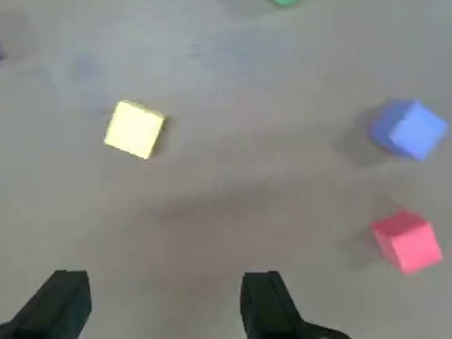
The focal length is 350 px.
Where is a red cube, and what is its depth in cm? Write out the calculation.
Pixel: (408, 241)
Endpoints: (395, 213), (419, 269)
Apparent span = √((419 − 395)² + (269 − 213)²) = 61 px
Actual span ≈ 8.8 cm
Depth = focal length × actual span / apparent span = 350 × 8.8 / 61 = 50.5 cm
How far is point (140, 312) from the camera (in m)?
0.588
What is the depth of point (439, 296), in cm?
58.9
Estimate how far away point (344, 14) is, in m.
0.492
